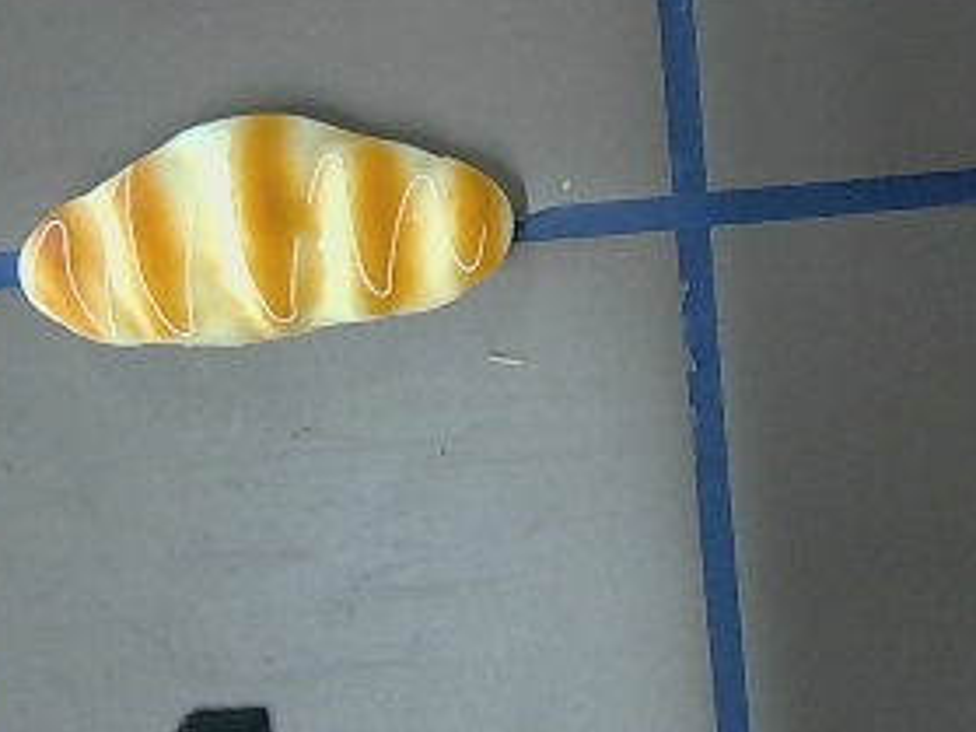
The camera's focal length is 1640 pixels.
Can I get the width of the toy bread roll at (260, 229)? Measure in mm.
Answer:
It's about 60 millimetres across.
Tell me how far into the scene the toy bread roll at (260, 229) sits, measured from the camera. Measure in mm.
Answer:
I'd estimate 443 millimetres.
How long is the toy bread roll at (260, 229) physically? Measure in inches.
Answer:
Roughly 5.3 inches at its longest.
